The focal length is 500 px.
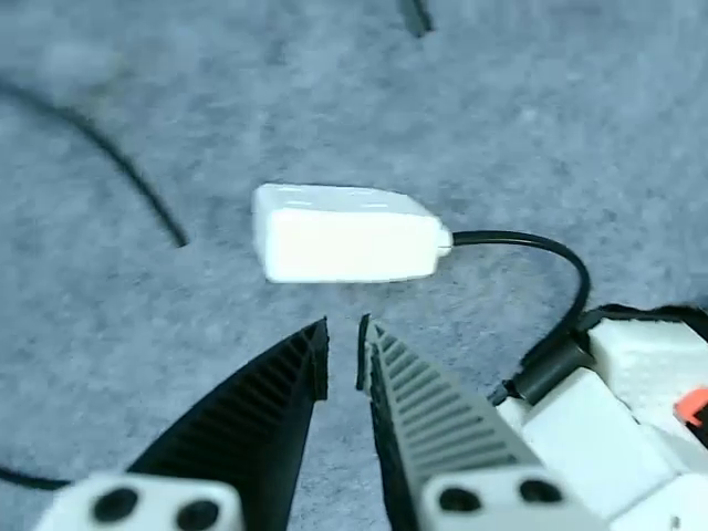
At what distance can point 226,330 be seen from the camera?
0.570ft

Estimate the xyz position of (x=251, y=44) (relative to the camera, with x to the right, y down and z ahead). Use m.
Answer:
(-0.025, -0.054, 0.123)

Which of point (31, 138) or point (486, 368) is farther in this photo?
point (486, 368)

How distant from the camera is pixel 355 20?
126 millimetres

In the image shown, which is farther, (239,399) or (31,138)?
(31,138)

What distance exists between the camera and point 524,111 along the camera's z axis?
152 millimetres

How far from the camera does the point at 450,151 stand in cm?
15.4

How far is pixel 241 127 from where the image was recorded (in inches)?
5.31

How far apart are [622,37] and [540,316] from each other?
0.11 meters

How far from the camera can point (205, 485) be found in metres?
0.08

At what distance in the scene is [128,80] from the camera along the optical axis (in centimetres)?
12.2

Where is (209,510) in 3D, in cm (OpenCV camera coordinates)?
(-2.1, 3.6, 7.4)

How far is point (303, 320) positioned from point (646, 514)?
0.13 meters

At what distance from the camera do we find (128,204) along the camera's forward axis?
0.14 metres

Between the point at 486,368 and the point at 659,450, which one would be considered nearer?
the point at 659,450

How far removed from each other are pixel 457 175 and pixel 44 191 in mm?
118

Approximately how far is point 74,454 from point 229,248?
110 millimetres

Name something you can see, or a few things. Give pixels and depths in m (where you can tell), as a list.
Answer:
- black cord [529,238]
- table [575,100]: 0.154 m
- block [349,235]
